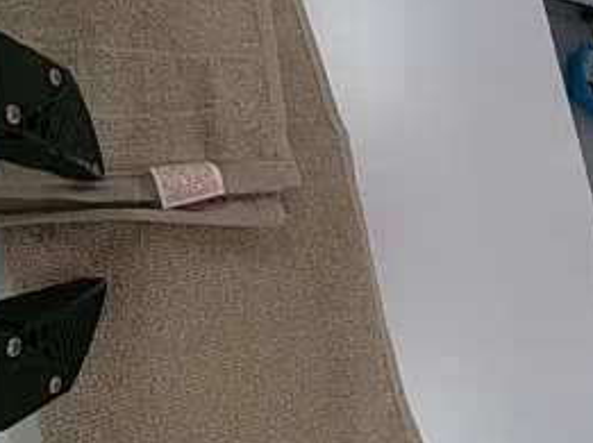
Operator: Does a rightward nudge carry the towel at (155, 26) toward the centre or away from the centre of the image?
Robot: toward the centre
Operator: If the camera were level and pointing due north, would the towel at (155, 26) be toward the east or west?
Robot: west
